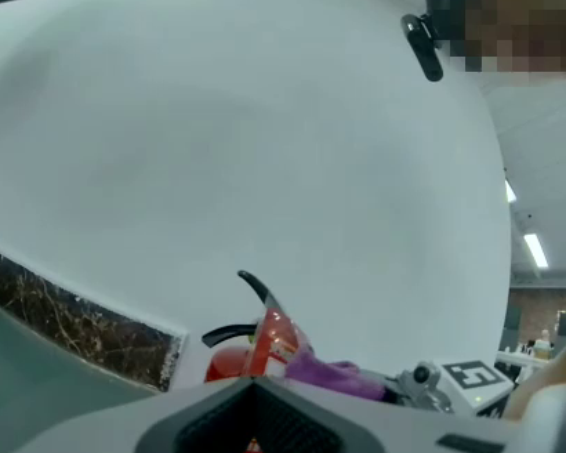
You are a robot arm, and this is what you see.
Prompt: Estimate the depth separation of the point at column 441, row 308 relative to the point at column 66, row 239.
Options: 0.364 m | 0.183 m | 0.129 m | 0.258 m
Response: 0.183 m

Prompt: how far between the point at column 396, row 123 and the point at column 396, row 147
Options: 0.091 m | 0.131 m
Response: 0.091 m

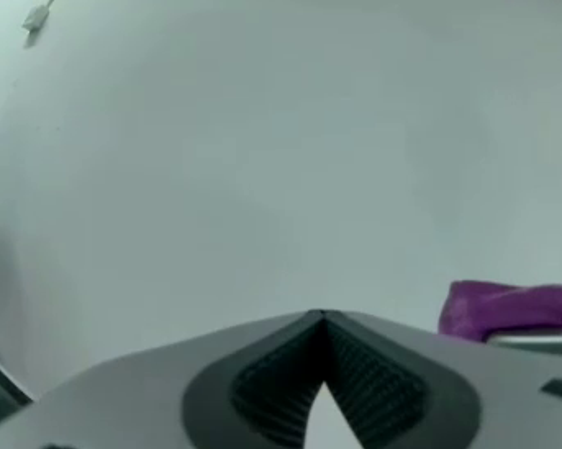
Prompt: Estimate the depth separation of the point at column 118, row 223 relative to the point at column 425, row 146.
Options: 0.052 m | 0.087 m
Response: 0.087 m

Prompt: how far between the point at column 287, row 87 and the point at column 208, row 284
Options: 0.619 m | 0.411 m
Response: 0.411 m

